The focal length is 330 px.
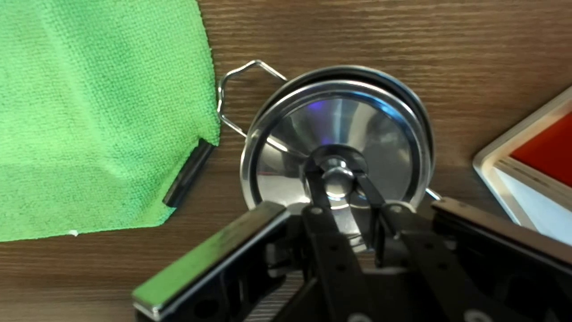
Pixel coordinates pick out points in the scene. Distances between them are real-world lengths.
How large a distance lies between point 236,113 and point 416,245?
130 millimetres

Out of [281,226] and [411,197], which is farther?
[411,197]

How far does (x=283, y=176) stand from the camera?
18.4 centimetres

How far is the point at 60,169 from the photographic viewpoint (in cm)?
20.5

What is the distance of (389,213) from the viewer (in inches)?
5.01

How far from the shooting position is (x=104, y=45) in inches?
6.76

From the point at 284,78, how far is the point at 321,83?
0.114 ft

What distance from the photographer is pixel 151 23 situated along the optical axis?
174mm

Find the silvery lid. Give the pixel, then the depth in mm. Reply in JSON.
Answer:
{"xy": [384, 161], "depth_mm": 178}

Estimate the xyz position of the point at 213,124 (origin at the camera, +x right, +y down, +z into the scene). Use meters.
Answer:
(-0.043, -0.022, 0.196)

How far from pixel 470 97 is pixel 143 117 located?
191 millimetres

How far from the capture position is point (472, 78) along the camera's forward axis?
18.8 cm

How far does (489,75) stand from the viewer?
0.187 m

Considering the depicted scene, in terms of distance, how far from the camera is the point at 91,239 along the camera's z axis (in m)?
0.230

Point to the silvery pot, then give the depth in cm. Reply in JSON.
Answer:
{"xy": [353, 69], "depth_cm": 16.7}

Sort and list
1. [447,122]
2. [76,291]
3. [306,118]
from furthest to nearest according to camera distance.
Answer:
1. [76,291]
2. [447,122]
3. [306,118]

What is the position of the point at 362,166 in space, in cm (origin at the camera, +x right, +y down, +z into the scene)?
(4.0, 0.2, 17.3)

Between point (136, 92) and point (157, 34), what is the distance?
34mm

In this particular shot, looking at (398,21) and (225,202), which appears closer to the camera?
(398,21)
